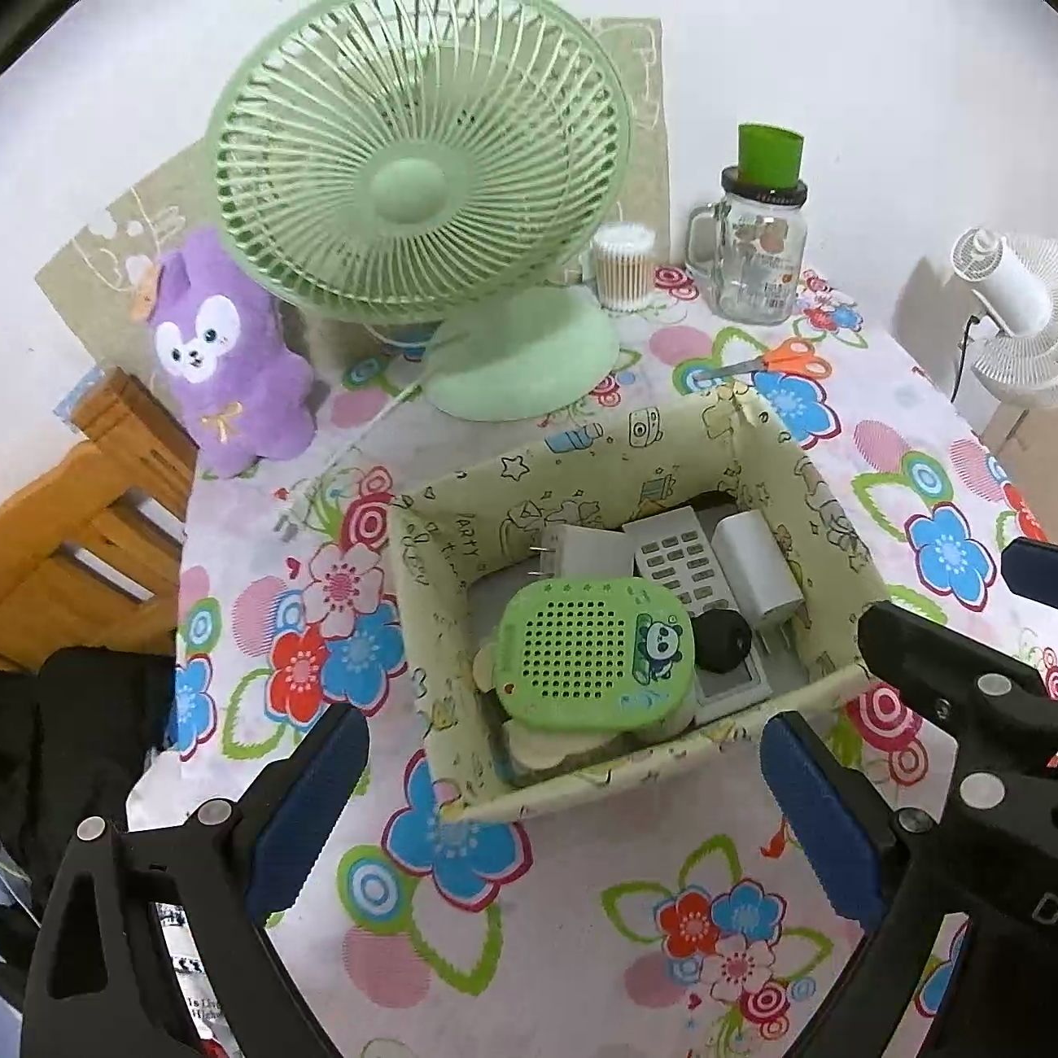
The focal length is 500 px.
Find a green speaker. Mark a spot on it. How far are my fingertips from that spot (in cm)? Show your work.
Where the fingertips would meet: at (560, 698), depth ≈ 13.1 cm
Green speaker: at (595, 652), depth ≈ 22.3 cm
Forward = object depth - fingertip depth = 22.3 - 13.1 = 9.2 cm
Right of the fingertips ≈ 1.6 cm
Down from the fingertips ≈ 0.3 cm
Total distance = √(forward² + right² + down²) = √(9.2² + 1.6² + 0.3²) = 9.3 cm
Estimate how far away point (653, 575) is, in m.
0.270
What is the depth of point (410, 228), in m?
0.188
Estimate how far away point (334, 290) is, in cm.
21.7
